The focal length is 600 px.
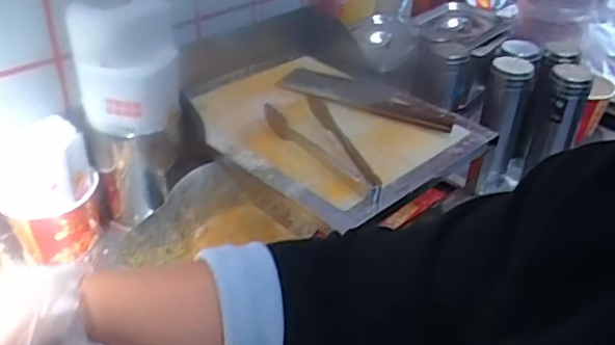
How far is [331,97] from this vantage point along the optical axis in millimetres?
937

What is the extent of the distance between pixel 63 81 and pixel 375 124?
0.443 meters

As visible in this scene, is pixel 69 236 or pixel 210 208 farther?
pixel 210 208

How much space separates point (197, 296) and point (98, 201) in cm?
52.8

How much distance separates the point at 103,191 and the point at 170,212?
0.394 ft

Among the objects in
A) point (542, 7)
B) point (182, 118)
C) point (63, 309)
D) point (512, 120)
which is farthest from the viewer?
point (542, 7)

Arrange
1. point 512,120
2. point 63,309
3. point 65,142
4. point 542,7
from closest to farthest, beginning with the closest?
point 63,309 < point 65,142 < point 512,120 < point 542,7

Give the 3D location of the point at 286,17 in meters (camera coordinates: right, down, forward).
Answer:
(-0.035, -0.258, 0.993)

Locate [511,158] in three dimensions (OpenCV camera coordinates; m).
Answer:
(0.336, -0.023, 0.985)

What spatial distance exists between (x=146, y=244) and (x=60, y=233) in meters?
0.122

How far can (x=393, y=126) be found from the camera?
0.876 m

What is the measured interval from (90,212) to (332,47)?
48.8 cm

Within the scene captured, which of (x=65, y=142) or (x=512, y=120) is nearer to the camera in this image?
(x=65, y=142)

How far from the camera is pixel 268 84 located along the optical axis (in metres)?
0.961

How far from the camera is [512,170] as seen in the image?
99.0cm

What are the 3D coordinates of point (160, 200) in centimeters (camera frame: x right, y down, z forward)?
(-21.6, 4.1, 88.0)

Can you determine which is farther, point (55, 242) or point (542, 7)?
point (542, 7)

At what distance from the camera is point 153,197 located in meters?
0.873

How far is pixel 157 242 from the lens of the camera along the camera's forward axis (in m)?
0.758

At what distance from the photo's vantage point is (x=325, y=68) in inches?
40.30

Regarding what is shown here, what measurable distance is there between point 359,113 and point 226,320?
0.585 m

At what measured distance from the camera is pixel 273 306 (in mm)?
370

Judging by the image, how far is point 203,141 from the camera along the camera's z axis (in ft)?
2.874
